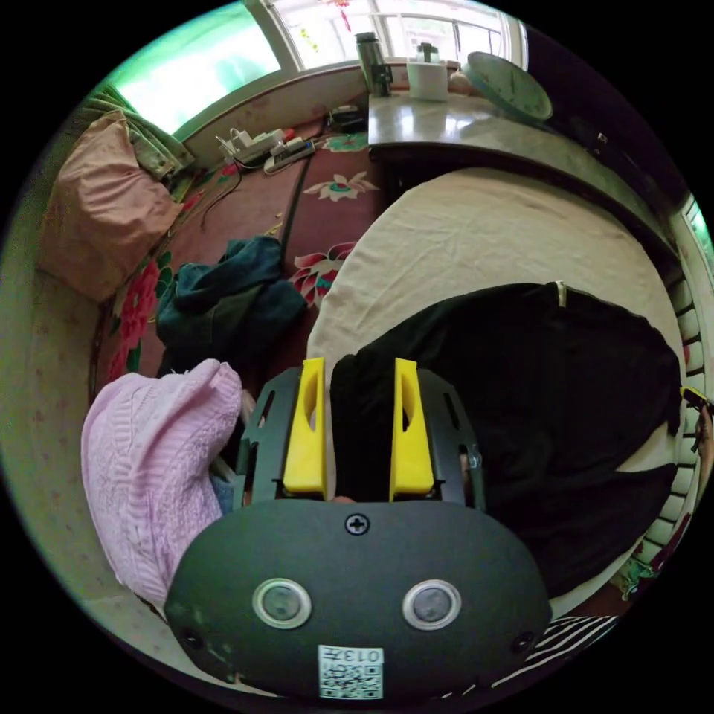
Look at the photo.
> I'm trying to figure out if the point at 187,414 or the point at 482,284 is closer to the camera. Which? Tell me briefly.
The point at 187,414 is closer.
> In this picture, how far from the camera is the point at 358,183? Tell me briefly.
The depth is 452 millimeters.
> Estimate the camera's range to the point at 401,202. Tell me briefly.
The depth is 328 millimeters.
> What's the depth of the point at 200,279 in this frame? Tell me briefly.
Around 297 millimeters.
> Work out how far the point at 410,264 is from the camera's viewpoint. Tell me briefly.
About 305 millimeters from the camera.
